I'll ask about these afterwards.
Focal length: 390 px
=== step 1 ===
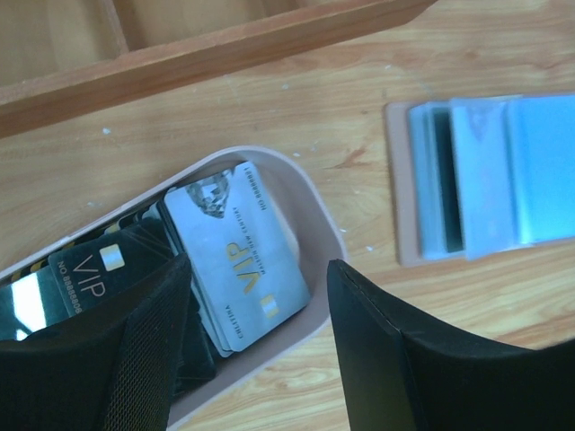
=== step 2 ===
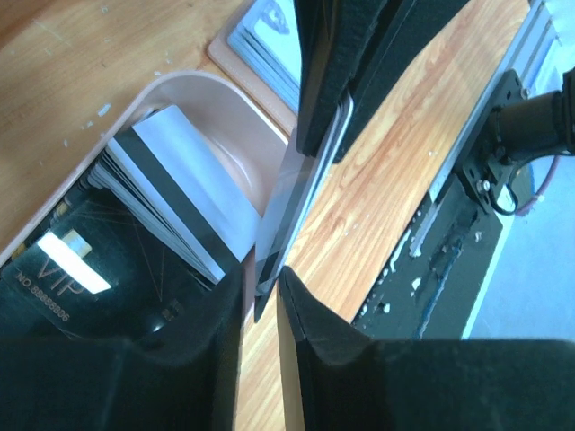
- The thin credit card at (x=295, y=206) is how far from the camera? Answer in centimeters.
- 12 centimetres
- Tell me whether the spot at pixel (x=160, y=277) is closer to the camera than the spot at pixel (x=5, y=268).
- nope
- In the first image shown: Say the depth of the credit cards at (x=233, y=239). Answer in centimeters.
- 20 centimetres
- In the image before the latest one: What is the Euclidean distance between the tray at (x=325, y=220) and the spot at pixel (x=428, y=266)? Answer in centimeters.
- 10 centimetres
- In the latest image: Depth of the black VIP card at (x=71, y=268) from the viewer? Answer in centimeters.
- 15 centimetres
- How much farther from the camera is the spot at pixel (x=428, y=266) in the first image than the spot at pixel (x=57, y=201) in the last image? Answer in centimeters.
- 12 centimetres
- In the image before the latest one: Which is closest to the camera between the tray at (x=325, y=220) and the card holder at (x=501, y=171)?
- the tray
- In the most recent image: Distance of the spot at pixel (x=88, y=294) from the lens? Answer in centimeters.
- 15 centimetres
